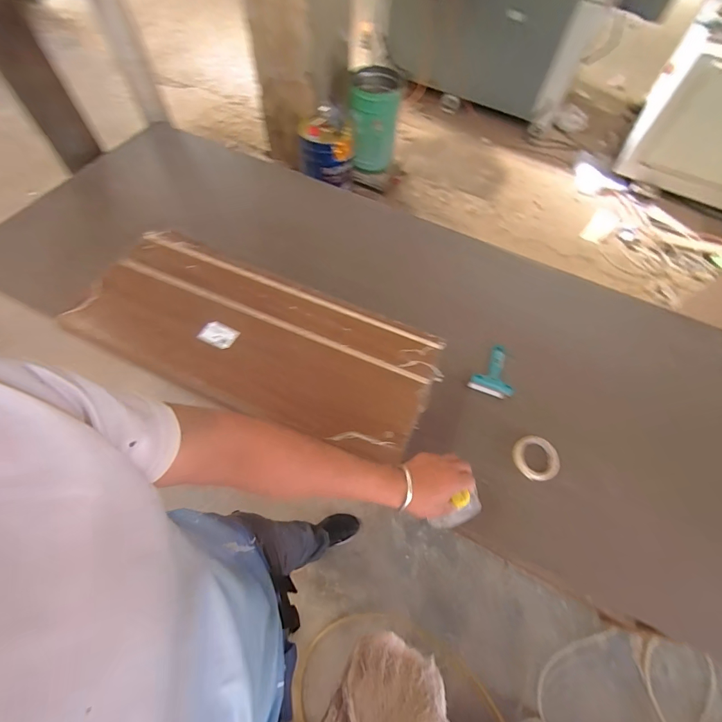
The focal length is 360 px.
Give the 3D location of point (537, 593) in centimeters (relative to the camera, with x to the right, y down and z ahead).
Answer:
(61.4, 80.7, 126.2)

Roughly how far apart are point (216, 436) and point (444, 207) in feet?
6.73

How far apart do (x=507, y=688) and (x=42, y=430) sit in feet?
4.96

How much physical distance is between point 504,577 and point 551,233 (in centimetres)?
177.2

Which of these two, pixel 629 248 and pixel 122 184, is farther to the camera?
pixel 629 248

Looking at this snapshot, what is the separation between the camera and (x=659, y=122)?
2.01m

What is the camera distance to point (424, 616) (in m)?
1.21

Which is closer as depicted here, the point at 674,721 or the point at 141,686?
the point at 141,686

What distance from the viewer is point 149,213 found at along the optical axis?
1.19m

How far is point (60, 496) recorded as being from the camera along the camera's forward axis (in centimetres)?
21.7

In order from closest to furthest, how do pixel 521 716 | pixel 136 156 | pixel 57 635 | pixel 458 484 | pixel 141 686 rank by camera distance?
pixel 57 635 < pixel 141 686 < pixel 458 484 < pixel 521 716 < pixel 136 156

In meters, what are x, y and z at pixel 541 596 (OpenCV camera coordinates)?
(0.623, 0.815, 1.259)

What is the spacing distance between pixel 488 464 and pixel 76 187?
149.9 cm

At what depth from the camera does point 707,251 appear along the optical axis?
198.4 cm

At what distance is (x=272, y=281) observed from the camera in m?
0.76

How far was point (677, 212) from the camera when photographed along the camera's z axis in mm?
2132

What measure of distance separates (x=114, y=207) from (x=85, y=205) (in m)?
0.08

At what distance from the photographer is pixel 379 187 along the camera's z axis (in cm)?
214.1

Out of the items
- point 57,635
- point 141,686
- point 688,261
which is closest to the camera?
point 57,635

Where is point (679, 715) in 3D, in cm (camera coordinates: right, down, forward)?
(98.6, 109.7, 112.7)

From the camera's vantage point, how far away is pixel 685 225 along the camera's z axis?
210.2cm

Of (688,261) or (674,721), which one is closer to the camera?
(674,721)

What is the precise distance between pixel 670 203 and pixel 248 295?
103.44 inches
